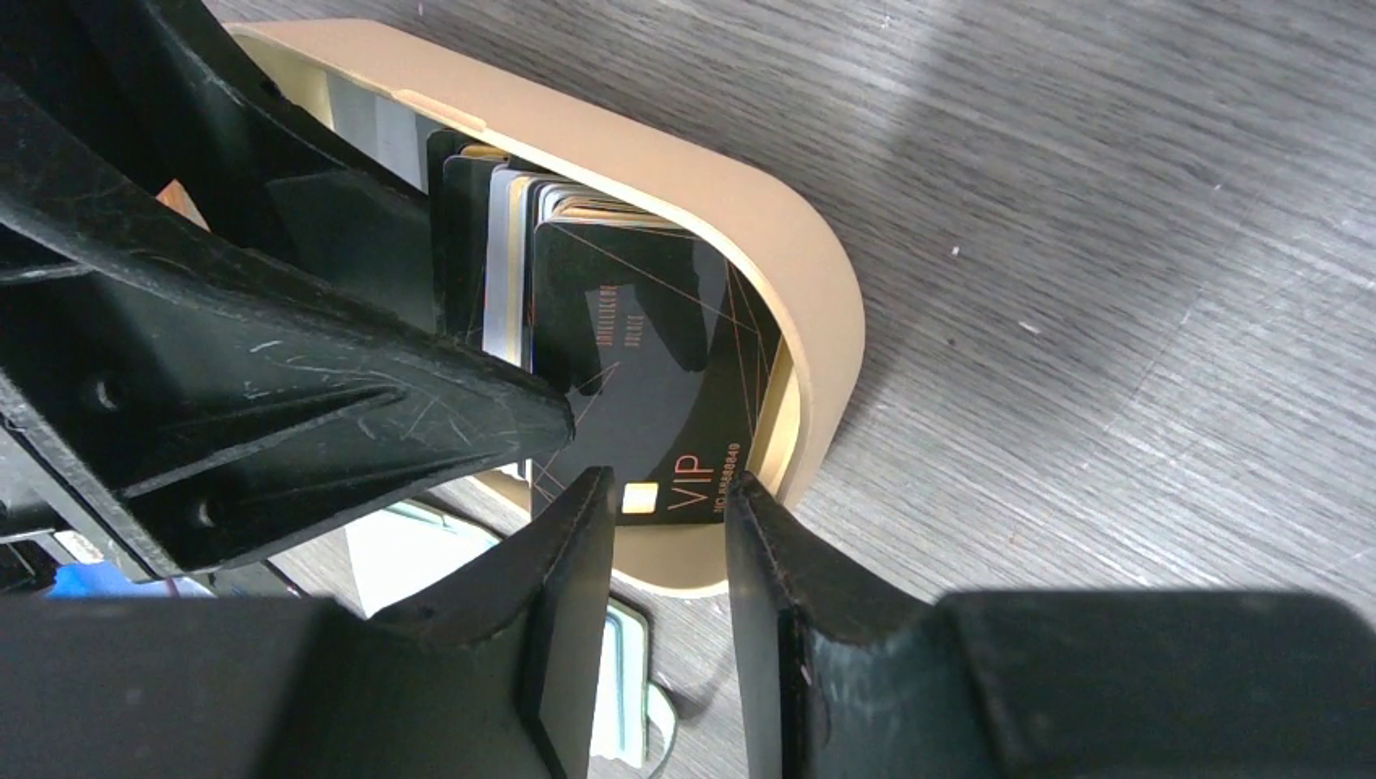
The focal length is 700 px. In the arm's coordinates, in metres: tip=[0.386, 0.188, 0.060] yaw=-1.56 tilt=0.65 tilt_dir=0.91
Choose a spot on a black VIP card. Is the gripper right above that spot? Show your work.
Black VIP card: pixel (651, 323)
Spot straight below the gripper: (721, 430)
Gap right in the picture ≈ -0.013 m
Gap up in the picture ≈ 0.028 m
Picture right, in the arm's axes = (cos(yaw), sin(yaw)) = (cos(-1.56), sin(-1.56)) = (0.011, -1.000)
Picture up, in the arm's axes = (-sin(yaw), cos(yaw)) = (1.000, 0.011)
Move = gap right · picture right + gap up · picture up = -0.013 · (0.011, -1.000) + 0.028 · (1.000, 0.011) = (0.028, 0.013) m
Target = tip + move = (0.386, 0.188) + (0.028, 0.013) = (0.414, 0.201) m
Length of the move = √(0.028² + 0.013²) = 0.031 m
Lined up (within 0.02 m)? 0.031 ≥ 0.02, so no
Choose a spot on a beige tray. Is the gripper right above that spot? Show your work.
Beige tray: pixel (690, 185)
Spot straight below the gripper: (721, 430)
Gap right in the picture ≈ -0.001 m
Gap up in the picture ≈ 0.059 m
Picture right, in the arm's axes = (cos(yaw), sin(yaw)) = (cos(-1.56), sin(-1.56)) = (0.011, -1.000)
Picture up, in the arm's axes = (-sin(yaw), cos(yaw)) = (1.000, 0.011)
Move = gap right · picture right + gap up · picture up = -0.001 · (0.011, -1.000) + 0.059 · (1.000, 0.011) = (0.059, 0.002) m
Target = tip + move = (0.386, 0.188) + (0.059, 0.002) = (0.445, 0.190) m
Length of the move = √(0.059² + 0.002²) = 0.059 m
Lined up (within 0.02 m)? 0.059 ≥ 0.02, so no
